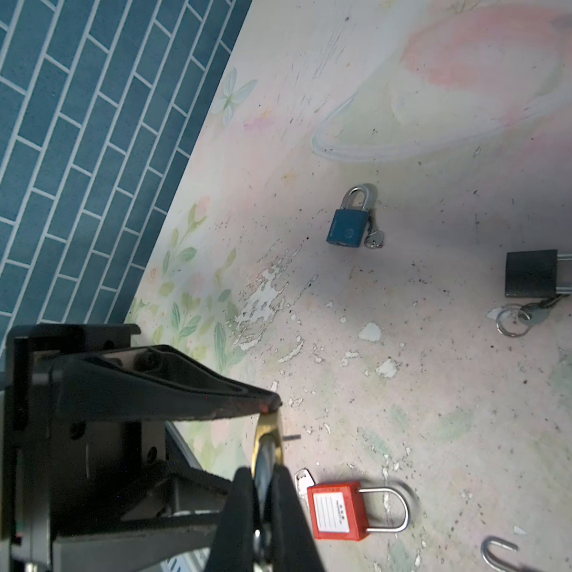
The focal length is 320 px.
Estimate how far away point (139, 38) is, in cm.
57.1
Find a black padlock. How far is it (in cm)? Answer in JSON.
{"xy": [532, 280], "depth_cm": 22.8}
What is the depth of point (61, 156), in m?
0.559
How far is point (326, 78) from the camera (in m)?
0.427
